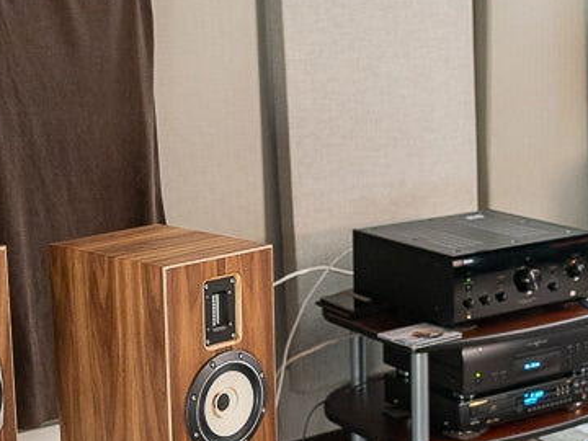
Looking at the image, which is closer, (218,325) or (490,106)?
(218,325)

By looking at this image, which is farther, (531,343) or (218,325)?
(531,343)

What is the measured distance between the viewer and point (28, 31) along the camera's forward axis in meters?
2.67

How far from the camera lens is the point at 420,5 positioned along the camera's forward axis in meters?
3.25

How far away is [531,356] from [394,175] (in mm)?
654

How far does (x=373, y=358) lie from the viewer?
3.36 metres

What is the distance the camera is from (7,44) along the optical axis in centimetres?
265

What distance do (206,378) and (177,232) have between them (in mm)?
334

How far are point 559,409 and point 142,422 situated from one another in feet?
3.59

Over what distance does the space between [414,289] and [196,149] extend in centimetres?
59

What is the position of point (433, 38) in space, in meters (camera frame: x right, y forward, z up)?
(0.34, 3.29, 0.44)

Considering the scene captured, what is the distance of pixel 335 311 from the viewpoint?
9.72ft

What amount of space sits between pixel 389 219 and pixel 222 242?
107 centimetres

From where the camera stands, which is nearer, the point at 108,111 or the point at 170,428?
the point at 170,428

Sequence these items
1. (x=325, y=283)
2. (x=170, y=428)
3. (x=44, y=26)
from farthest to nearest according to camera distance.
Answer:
(x=325, y=283) → (x=44, y=26) → (x=170, y=428)

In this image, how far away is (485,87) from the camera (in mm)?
3411

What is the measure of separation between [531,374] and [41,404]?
1017mm

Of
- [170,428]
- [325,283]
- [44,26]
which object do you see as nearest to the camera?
[170,428]

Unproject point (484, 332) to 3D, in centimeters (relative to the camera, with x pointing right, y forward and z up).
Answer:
(39, 275, -23)

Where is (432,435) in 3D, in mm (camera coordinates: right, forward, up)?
(289, 2800, -451)

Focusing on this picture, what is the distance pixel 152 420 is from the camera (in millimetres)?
2165

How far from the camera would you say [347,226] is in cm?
321

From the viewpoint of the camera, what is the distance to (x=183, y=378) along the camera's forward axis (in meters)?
2.15
